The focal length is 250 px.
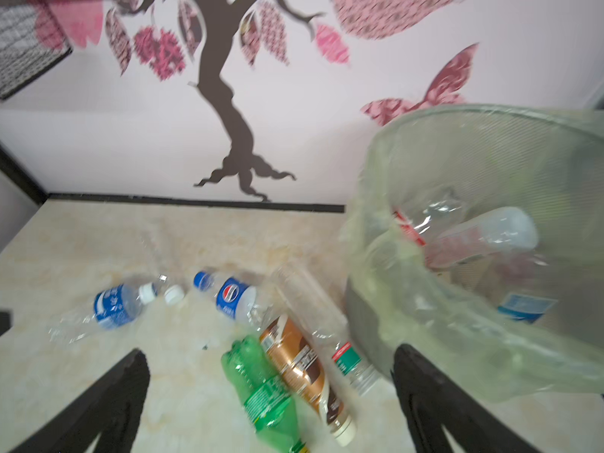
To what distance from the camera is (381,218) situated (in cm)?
20.5

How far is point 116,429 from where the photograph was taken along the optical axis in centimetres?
7.5

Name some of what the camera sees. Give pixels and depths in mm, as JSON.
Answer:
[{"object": "green bottle", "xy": [258, 386], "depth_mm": 338}, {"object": "brown bottle", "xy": [294, 361], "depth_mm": 360}]

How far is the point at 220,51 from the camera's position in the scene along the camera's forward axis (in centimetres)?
39.6

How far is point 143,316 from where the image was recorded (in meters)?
0.439

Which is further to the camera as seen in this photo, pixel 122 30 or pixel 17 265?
pixel 17 265

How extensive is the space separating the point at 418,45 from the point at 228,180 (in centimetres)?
43.3

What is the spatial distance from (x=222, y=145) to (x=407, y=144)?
375 millimetres

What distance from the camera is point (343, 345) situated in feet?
1.253

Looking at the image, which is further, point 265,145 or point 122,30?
point 265,145

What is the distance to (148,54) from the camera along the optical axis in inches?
15.46

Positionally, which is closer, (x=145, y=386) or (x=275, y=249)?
(x=145, y=386)

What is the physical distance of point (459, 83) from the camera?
447 mm

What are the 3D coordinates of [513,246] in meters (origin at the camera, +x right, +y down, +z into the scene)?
(0.259, 0.022, 0.355)

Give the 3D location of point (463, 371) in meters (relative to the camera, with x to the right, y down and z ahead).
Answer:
(0.096, 0.082, 0.173)

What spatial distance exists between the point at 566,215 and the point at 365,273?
278 millimetres

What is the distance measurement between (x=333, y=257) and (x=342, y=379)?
0.199 meters

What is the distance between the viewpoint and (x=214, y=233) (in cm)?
55.0
